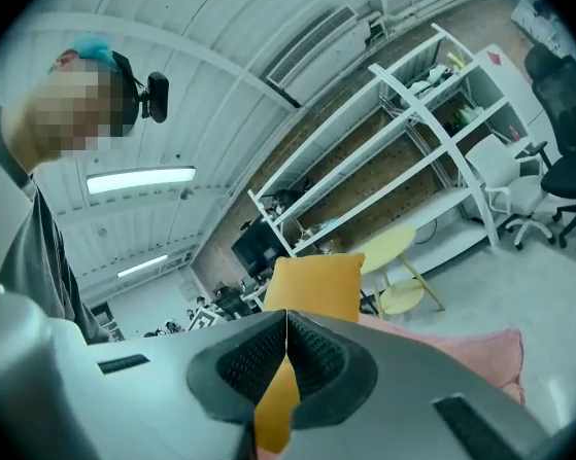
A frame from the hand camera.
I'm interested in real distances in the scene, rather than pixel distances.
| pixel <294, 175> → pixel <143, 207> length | 7 ft. |
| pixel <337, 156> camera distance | 6 ft. |
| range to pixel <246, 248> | 9 ft. |
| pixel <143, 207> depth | 6 ft. |
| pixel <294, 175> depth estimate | 7 ft. |
